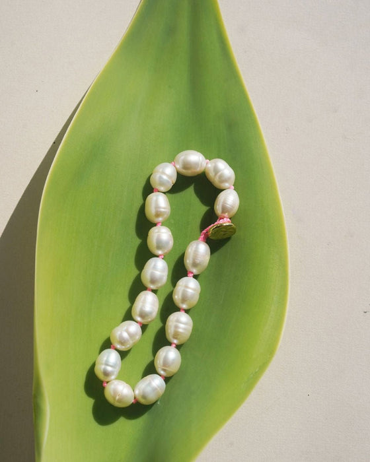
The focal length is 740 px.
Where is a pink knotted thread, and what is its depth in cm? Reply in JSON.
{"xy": [207, 229], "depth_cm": 24.4}
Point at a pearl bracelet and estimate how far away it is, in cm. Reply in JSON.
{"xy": [160, 277], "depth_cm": 24.1}
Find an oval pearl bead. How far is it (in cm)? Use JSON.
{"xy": [197, 257], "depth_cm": 24.1}
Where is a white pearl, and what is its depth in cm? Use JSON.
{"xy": [157, 207], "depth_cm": 24.3}
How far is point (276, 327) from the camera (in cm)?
23.6
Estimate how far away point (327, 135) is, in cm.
28.4
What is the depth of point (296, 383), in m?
0.268
